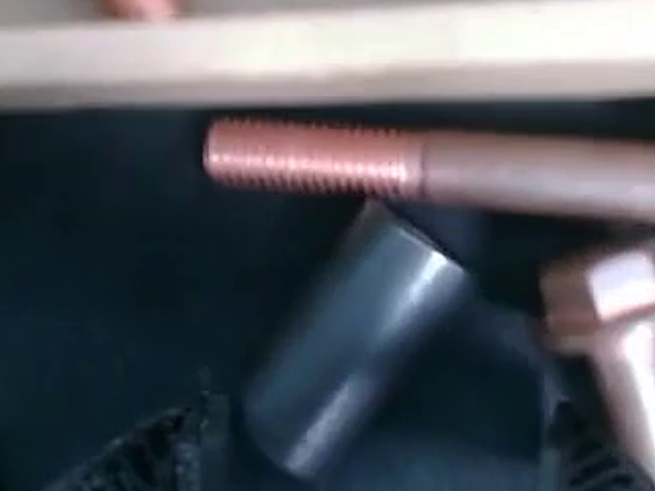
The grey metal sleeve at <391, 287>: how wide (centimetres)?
About 1.5 centimetres
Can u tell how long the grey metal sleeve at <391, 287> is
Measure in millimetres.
About 37 millimetres
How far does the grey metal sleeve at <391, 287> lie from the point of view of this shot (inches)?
About 4.8 inches
